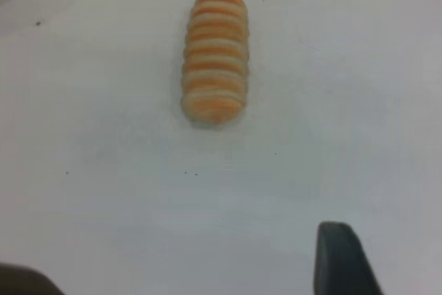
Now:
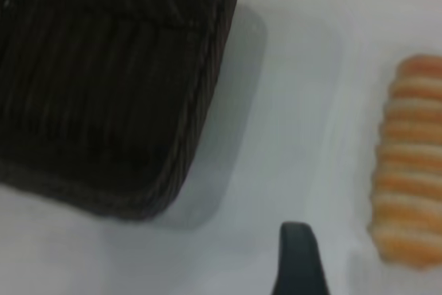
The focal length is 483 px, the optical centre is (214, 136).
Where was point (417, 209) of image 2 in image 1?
[213, 77]
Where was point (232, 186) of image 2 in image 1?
[74, 90]
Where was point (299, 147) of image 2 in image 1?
[127, 61]
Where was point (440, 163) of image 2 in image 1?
[225, 49]
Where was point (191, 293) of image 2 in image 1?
[39, 172]
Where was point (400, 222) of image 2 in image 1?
[202, 87]
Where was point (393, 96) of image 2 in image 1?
[193, 16]
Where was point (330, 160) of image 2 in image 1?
[152, 68]
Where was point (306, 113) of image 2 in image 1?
[132, 39]
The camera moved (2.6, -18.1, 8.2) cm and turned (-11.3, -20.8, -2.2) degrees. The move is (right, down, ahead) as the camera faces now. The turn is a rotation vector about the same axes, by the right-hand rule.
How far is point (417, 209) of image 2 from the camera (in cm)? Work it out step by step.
Match in image 1: (213, 77)
Lens distortion: small
Corrected for the turn = (213, 77) rotated by (11.3, 20.8, 2.2) degrees = (406, -29)
Parallax in y = -29 − 209 = -238 px
Pixels from centre = -29 − 136 = -165 px
Depth = (focal length × move down − pixels from centre × move ahead) ÷ parallax = (483 × (-18.1) − (-165) × 8.2) ÷ (-238) = (-8742.3 − (-1353)) ÷ (-238) = -7389.3 ÷ (-238) = 31.0 cm
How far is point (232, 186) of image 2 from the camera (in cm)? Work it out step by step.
Match in image 1: (74, 90)
Lens distortion: small
Corrected for the turn = (74, 90) rotated by (11.3, 20.8, 2.2) degrees = (256, -9)
Parallax in y = -9 − 186 = -195 px
Pixels from centre = -9 − 136 = -145 px
Depth = (focal length × move down − pixels from centre × move ahead) ÷ parallax = (483 × (-18.1) − (-145) × 8.2) ÷ (-195) = (-8742.3 − (-1189)) ÷ (-195) = -7553.3 ÷ (-195) = 38.7 cm
